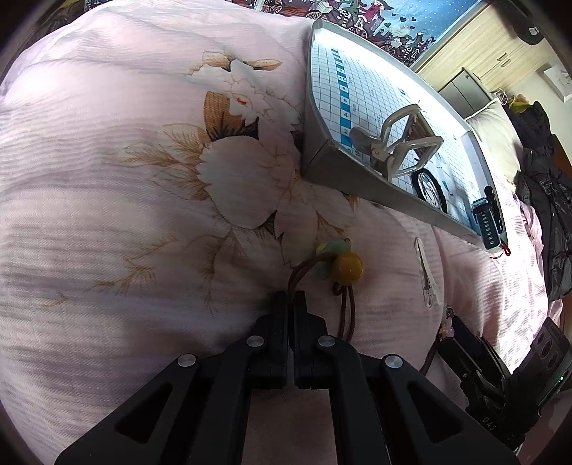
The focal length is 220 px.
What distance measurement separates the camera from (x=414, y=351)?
0.116 meters

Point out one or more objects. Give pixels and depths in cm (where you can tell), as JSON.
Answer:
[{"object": "yellow-bead hair tie", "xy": [346, 272]}, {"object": "pink bedspread", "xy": [106, 214], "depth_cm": 6.5}]

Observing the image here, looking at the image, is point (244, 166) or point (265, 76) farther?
point (265, 76)

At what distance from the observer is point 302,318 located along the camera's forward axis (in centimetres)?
9.1

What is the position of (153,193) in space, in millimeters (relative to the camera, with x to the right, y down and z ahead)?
(-56, -20, 78)

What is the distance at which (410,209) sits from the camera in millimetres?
141

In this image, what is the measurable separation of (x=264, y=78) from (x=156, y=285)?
155mm

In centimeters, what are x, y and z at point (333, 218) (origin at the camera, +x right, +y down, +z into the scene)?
(2.6, -1.3, 12.5)

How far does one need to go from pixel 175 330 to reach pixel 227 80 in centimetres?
14.3

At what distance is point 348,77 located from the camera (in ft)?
0.580

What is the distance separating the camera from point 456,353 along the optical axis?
12.2 cm

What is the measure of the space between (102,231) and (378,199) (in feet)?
0.503

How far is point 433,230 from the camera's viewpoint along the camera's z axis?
0.167 meters

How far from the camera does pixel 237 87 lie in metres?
0.111

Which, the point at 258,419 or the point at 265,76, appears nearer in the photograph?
the point at 258,419

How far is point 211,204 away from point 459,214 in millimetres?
261

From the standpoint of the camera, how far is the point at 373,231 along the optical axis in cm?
13.6
